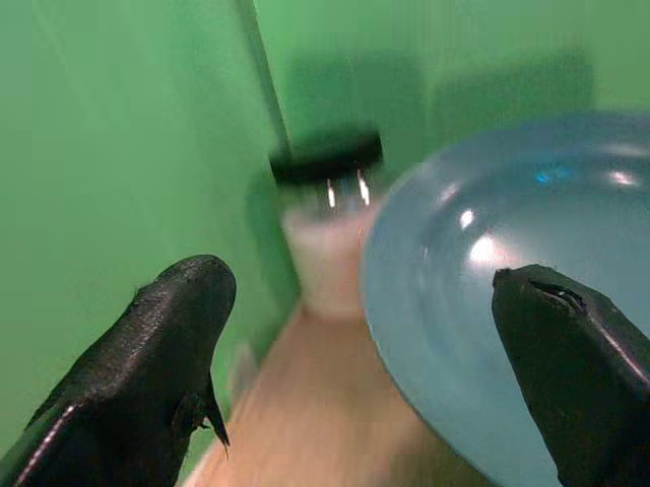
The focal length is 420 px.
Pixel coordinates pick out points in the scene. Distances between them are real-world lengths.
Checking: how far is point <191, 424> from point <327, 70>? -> About 36.8 cm.
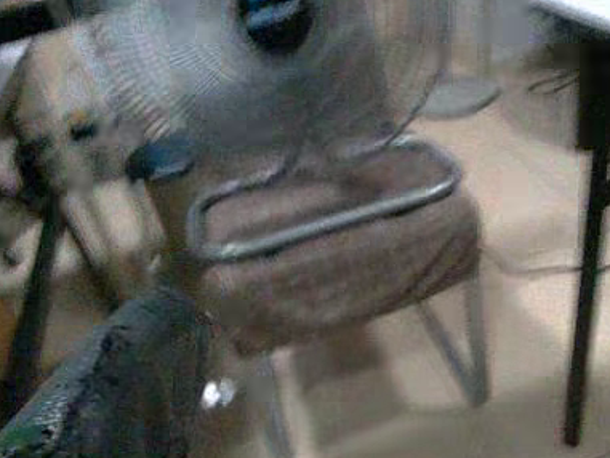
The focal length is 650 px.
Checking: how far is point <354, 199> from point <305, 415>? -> About 42.2 cm.
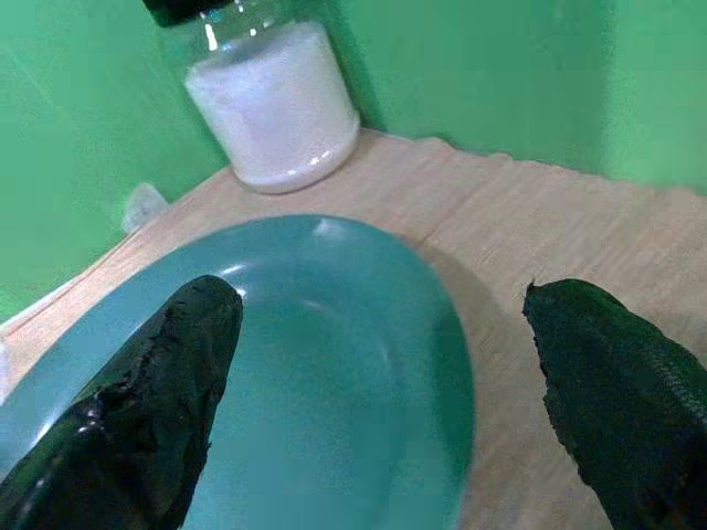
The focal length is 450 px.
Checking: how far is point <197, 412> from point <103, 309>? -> About 22.7 cm.
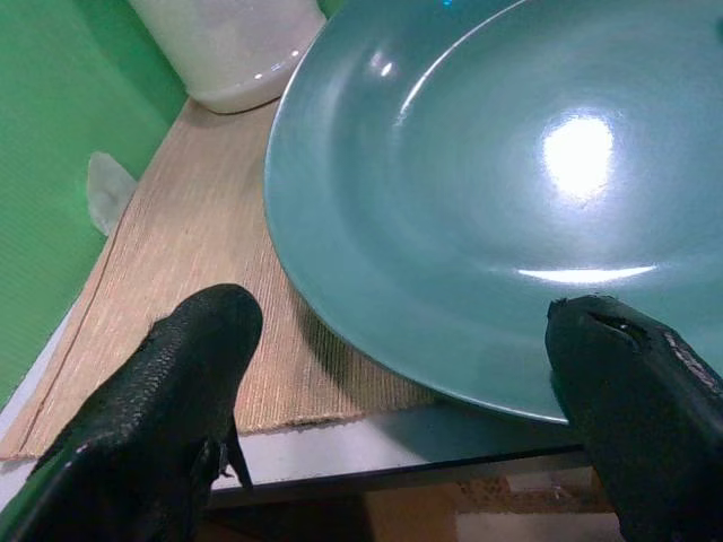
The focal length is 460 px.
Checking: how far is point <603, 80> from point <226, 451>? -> About 16.1 cm.
